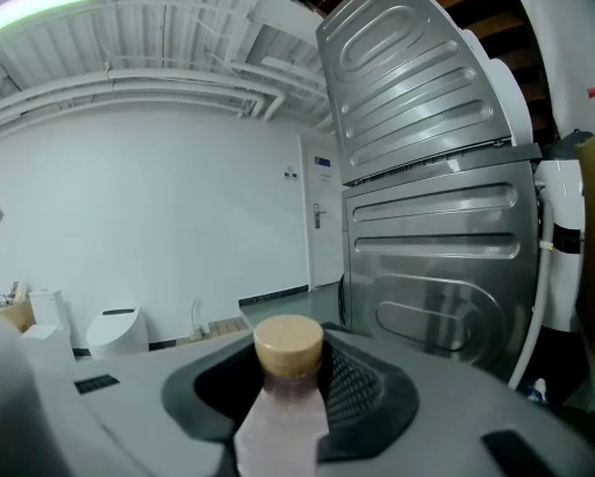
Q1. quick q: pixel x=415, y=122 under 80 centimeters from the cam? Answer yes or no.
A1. Yes

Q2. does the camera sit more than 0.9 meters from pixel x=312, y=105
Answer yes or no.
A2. Yes

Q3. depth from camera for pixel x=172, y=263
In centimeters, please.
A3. About 144.0 centimeters from the camera.

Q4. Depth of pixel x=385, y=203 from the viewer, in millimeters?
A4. It's about 448 millimeters away.

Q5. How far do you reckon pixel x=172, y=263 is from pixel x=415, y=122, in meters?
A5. 1.910 meters

